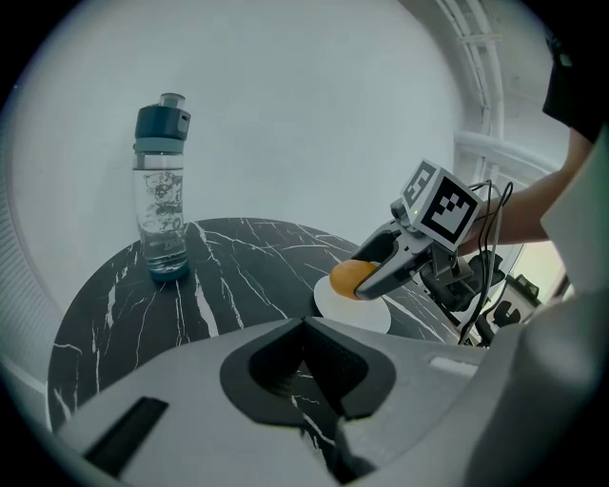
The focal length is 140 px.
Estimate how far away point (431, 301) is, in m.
0.335
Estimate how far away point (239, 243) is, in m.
0.336
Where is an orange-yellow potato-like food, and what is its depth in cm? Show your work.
Location: (347, 274)
Endpoints: (339, 294), (358, 261)
Size in the image = √((358 − 339)² + (294 − 261)²) = 38 px
Physical size ≈ 5.8 cm
Distance = focal length × physical size / size in the image = 140 × 5.8 / 38 = 21.4 cm
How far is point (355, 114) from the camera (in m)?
0.536
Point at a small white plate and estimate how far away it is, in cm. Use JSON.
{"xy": [366, 315], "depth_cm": 23.0}
